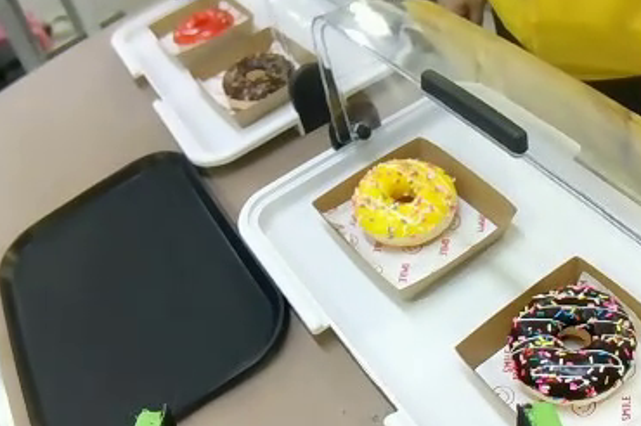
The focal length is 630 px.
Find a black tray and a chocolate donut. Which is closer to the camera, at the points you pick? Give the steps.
Black tray: pixel (137, 303), depth ≈ 65.5 cm
Chocolate donut: pixel (572, 340), depth ≈ 44.3 cm
Compare the depths: 44.3 < 65.5
Closer to the camera: chocolate donut
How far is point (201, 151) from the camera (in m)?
0.768
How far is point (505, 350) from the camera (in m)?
0.483
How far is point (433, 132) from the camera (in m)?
0.679
